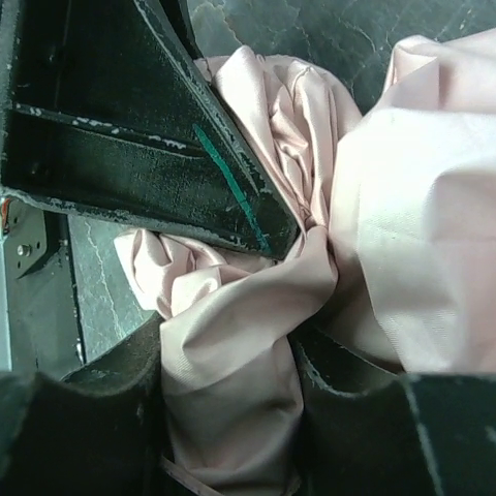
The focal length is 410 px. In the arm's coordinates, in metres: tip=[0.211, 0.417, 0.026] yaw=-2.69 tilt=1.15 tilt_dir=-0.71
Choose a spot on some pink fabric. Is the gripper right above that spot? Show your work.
Pink fabric: at (436, 193)
Spot straight below the gripper: (230, 297)
Gap right in the picture ~ 0.081 m
Gap up in the picture ~ 0.018 m
Picture right, in the arm's axes = (cos(yaw), sin(yaw)) = (cos(-2.69), sin(-2.69)) = (-0.900, -0.436)
Picture up, in the arm's axes = (-sin(yaw), cos(yaw)) = (0.436, -0.900)
Move = gap right * picture right + gap up * picture up = 0.081 * (-0.900, -0.436) + 0.018 * (0.436, -0.900) = (-0.065, -0.052) m
Goal = tip + move = (0.211, 0.417) + (-0.065, -0.052) = (0.146, 0.365) m
Length of the move = sqrt((-0.065)**2 + (-0.052)**2) = 0.083 m
Lined up (within 0.02 m)? 0.083 >= 0.02, so no
